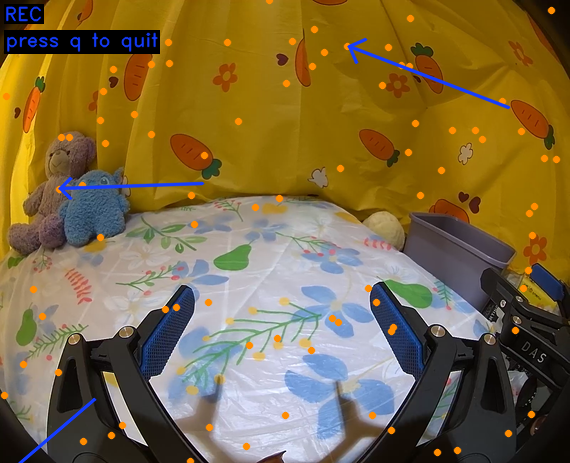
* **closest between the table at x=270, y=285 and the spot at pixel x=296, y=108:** the table at x=270, y=285
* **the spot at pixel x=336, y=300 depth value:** 27.1cm
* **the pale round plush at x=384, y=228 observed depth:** 54.2cm
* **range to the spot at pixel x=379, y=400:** 13.5cm
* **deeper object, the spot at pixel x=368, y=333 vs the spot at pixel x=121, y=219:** the spot at pixel x=121, y=219
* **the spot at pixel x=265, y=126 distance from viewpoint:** 47.8cm
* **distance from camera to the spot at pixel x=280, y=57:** 38.2cm
